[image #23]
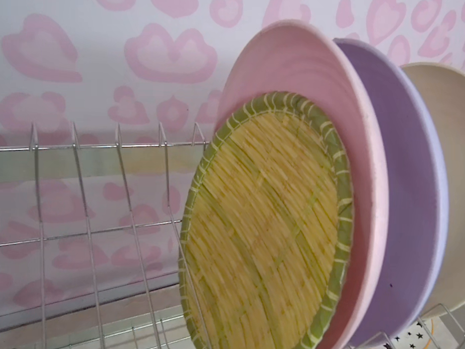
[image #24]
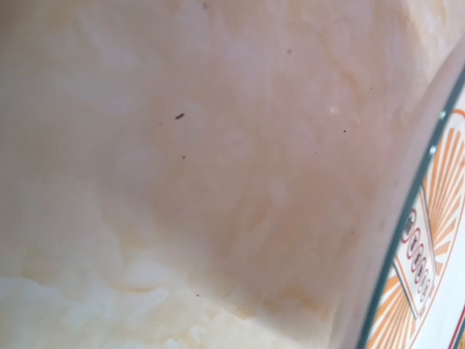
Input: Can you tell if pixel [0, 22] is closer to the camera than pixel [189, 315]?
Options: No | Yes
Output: Yes
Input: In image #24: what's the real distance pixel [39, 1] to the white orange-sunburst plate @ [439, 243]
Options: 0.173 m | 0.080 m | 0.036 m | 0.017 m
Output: 0.173 m
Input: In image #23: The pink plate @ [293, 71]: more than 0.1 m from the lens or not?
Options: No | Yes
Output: Yes
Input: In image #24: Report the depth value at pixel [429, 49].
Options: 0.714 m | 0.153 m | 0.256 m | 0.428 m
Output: 0.256 m
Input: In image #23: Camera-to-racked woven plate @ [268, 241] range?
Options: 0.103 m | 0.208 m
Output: 0.208 m
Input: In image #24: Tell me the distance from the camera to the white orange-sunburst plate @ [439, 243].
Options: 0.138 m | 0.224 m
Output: 0.138 m
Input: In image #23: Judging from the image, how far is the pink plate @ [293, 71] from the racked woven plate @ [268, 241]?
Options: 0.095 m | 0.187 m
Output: 0.095 m
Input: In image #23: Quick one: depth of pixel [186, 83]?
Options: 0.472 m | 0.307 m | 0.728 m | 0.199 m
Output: 0.472 m
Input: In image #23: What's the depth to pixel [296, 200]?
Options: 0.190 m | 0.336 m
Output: 0.190 m
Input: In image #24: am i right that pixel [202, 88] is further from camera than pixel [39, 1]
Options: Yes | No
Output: Yes
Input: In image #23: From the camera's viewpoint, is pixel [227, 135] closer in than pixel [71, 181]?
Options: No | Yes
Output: Yes
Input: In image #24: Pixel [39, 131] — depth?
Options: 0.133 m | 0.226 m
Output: 0.133 m
